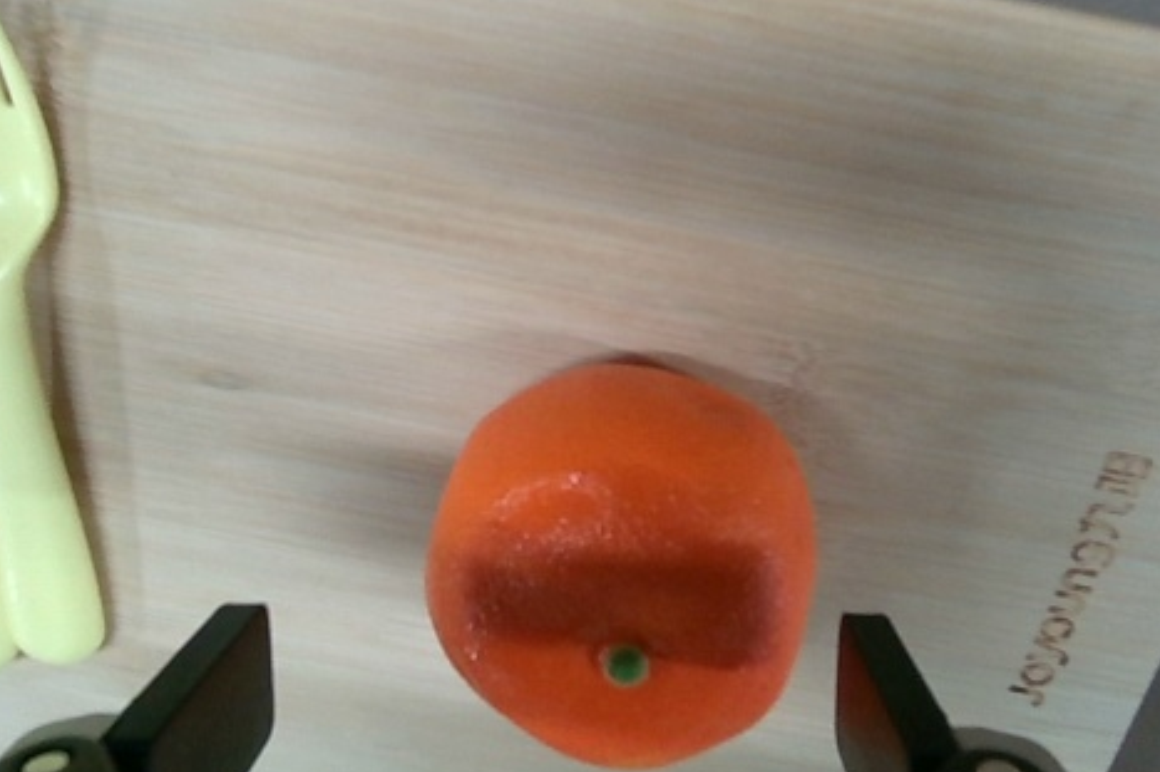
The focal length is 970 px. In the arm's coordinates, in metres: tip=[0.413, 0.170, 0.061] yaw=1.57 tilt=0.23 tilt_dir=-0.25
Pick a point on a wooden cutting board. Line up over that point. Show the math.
Wooden cutting board: at (413, 147)
Where the gripper would land: (557, 657)
Error right in the picture: about -0.031 m
Error up in the picture: about 0.080 m
Picture right, in the arm's axes = (cos(yaw), sin(yaw)) = (cos(1.57), sin(1.57)) = (0.001, 1.000)
Picture up, in the arm's axes = (-sin(yaw), cos(yaw)) = (-1.000, 0.001)
Move = error right * picture right + error up * picture up = -0.031 * (0.001, 1.000) + 0.080 * (-1.000, 0.001) = (-0.080, -0.031) m
Goal = tip + move = (0.413, 0.170) + (-0.080, -0.031) = (0.333, 0.139) m
Distance to move = sqrt((-0.080)^2 + (-0.031)^2) = 0.086 m
Lined up before moving (within 0.02 m)? 0.086 >= 0.02, so no
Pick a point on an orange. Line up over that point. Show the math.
Orange: at (622, 557)
Where the gripper would land: (557, 657)
Error right in the picture: about 0.011 m
Error up in the picture: about 0.019 m
Picture right, in the arm's axes = (cos(yaw), sin(yaw)) = (cos(1.57), sin(1.57)) = (0.001, 1.000)
Picture up, in the arm's axes = (-sin(yaw), cos(yaw)) = (-1.000, 0.001)
Move = error right * picture right + error up * picture up = 0.011 * (0.001, 1.000) + 0.019 * (-1.000, 0.001) = (-0.019, 0.011) m
Goal = tip + move = (0.413, 0.170) + (-0.019, 0.011) = (0.394, 0.181) m
Distance to move = sqrt((-0.019)^2 + 0.011^2) = 0.022 m
Lined up before moving (within 0.02 m)? 0.022 >= 0.02, so no
